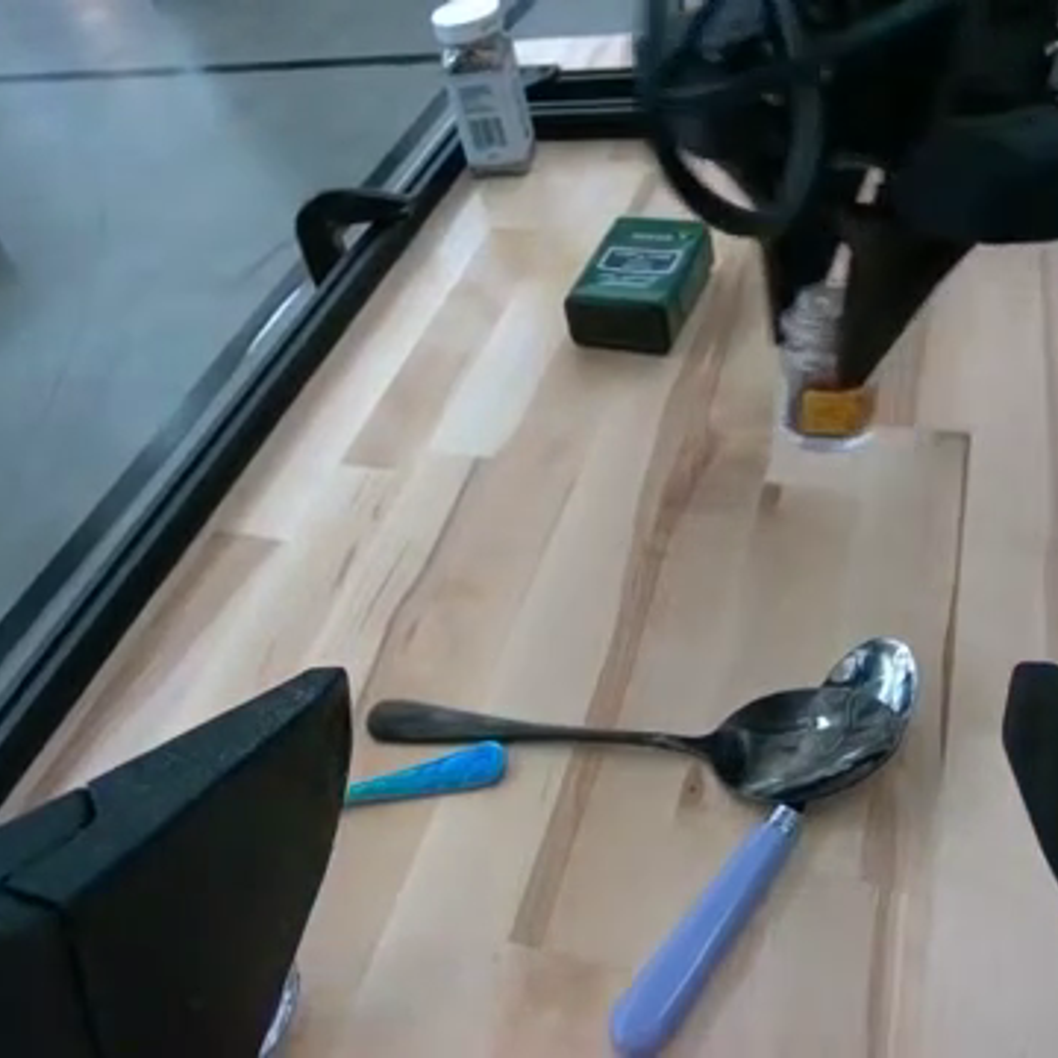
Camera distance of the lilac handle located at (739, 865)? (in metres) About 0.314 metres.
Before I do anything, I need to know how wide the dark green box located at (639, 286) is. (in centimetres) About 6.5 centimetres.
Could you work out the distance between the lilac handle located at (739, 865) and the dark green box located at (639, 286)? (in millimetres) About 305 millimetres.
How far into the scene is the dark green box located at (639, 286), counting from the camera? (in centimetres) About 50.1 centimetres.
